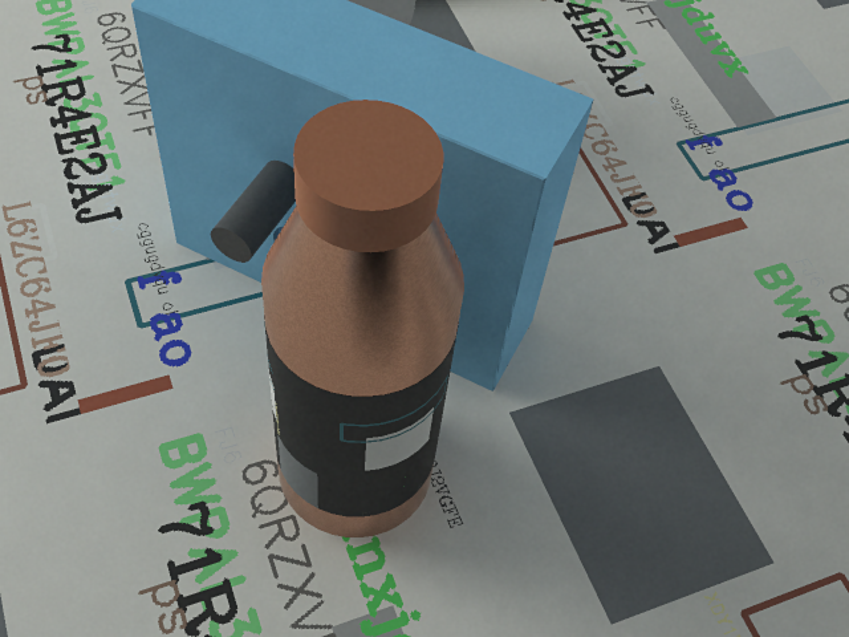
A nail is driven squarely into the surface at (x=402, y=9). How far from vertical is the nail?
90 degrees
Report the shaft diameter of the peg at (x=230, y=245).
1.3 cm
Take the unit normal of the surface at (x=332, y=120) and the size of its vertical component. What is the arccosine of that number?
0 degrees
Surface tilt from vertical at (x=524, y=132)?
90 degrees
